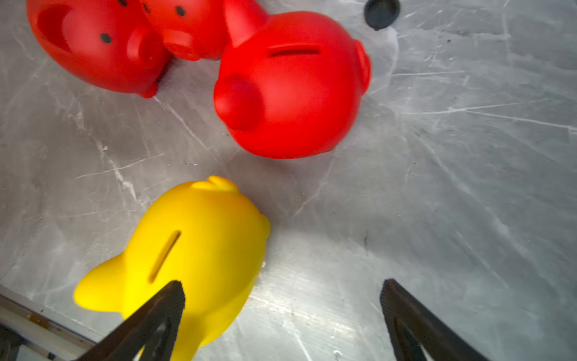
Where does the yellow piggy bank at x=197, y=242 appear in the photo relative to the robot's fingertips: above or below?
In the photo, the yellow piggy bank at x=197, y=242 is above the robot's fingertips.
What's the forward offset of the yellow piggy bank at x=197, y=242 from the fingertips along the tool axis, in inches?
Moving straight along its axis, the tool tip reaches the level of the yellow piggy bank at x=197, y=242 after 1.2 in.
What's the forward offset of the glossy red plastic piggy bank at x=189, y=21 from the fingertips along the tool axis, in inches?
Moving straight along its axis, the tool tip reaches the level of the glossy red plastic piggy bank at x=189, y=21 after 6.0 in.
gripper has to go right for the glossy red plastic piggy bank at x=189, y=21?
nope
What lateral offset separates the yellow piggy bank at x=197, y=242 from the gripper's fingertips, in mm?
The left/right displacement of the yellow piggy bank at x=197, y=242 relative to the tool tip is 53 mm to the left.
